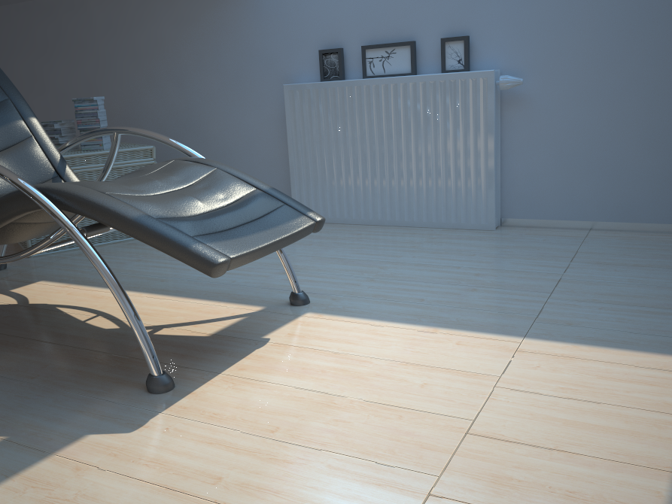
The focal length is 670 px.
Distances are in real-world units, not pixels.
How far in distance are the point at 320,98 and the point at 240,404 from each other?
7.72ft

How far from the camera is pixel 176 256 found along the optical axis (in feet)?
5.78

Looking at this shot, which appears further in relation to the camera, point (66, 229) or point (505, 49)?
point (505, 49)

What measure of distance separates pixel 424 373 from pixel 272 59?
2.63m

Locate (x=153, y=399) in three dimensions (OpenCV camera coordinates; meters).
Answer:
(-0.48, 0.39, 1.75)

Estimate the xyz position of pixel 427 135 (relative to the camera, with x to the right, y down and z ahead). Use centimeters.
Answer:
(48, -61, 346)

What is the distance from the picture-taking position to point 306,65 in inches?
150

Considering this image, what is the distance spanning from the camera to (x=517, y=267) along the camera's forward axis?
9.06 ft

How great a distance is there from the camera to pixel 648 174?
3160mm

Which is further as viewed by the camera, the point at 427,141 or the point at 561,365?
the point at 427,141

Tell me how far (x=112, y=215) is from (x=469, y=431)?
1.08 m

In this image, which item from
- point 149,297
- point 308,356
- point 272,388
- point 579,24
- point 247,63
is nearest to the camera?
point 272,388

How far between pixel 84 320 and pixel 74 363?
1.37ft

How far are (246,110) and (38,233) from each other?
1.94 metres

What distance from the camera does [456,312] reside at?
2.27 meters

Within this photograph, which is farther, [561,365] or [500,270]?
[500,270]

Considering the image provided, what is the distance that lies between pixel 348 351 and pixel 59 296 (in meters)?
1.41

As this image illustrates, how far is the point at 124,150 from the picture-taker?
362cm

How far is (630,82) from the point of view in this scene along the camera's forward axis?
3.10m

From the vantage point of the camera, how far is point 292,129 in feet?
12.5

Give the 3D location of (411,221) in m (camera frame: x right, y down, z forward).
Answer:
(0.41, -0.17, 3.63)

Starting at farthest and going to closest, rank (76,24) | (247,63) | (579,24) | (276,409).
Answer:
(76,24) → (247,63) → (579,24) → (276,409)

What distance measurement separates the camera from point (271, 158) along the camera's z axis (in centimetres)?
408
